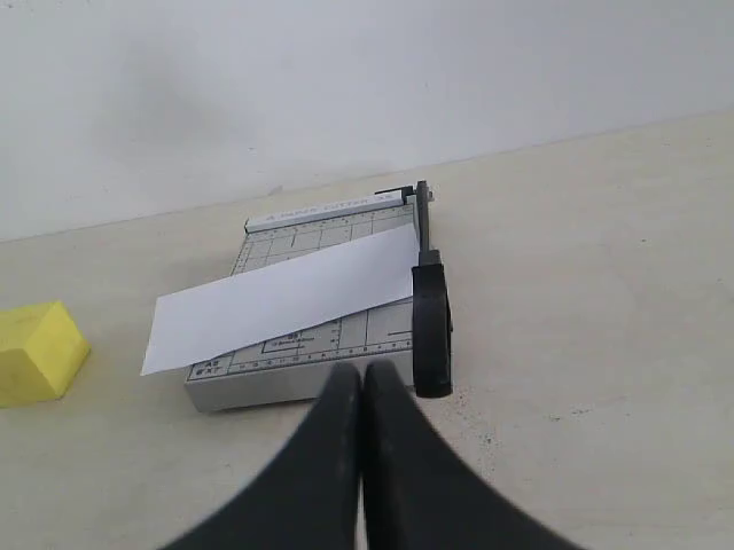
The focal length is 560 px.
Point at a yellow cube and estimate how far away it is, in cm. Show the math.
Position in the image: (38, 350)
Edge pixels: (45, 303), (45, 400)
Span in pixels = 400 − 303 = 97 px
Actual span ≈ 8.3 cm
Depth = focal length × actual span ÷ span in pixels = 560 × 8.3 ÷ 97 = 47.9 cm
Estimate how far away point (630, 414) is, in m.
0.341
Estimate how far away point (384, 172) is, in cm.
68.9
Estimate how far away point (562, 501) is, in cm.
30.7
